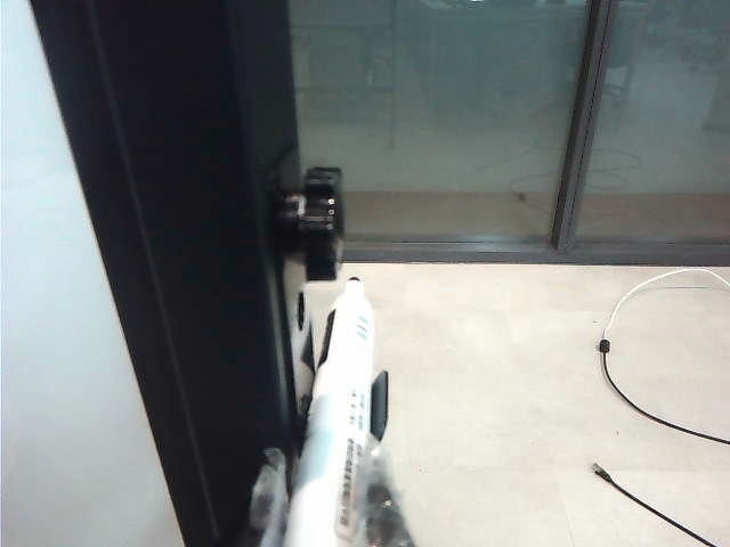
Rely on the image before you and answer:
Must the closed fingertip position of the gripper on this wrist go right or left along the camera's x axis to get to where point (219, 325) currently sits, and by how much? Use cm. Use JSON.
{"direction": "left", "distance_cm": 1.9}

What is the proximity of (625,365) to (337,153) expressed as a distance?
3.476 ft

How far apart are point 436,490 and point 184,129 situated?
43.32 inches

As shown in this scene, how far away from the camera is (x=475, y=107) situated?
1.601 m

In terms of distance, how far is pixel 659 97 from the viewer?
156.2 centimetres

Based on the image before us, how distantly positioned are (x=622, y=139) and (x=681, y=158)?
0.685 feet

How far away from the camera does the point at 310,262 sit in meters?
0.098

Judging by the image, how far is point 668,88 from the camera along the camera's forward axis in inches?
60.93

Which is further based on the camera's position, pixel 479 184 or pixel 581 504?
pixel 479 184

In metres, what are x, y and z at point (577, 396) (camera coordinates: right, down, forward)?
(0.514, 0.310, 1.300)

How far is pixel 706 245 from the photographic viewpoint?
1.808 m

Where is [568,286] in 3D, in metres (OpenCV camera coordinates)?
(0.665, 0.050, 1.755)

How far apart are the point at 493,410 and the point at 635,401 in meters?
0.358

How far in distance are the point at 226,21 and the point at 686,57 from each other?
1805 millimetres

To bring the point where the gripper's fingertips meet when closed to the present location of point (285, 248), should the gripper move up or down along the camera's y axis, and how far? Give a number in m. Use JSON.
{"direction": "up", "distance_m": 0.041}

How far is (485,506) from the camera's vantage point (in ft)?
3.376

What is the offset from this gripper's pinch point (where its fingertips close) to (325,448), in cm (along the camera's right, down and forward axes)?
(-0.1, -0.1, 1.2)

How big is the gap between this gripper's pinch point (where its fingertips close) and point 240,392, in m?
0.023

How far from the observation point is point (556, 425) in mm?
1215

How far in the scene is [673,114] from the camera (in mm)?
1586

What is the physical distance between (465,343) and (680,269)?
925 millimetres

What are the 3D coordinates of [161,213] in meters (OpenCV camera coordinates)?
(-0.035, -0.010, 0.086)

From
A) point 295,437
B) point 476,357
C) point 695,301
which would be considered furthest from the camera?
point 695,301

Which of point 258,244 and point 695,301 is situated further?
point 695,301

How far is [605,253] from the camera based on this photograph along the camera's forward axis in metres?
1.832

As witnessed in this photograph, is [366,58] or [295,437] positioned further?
[366,58]

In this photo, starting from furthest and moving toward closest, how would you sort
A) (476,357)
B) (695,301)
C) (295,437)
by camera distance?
(695,301)
(476,357)
(295,437)
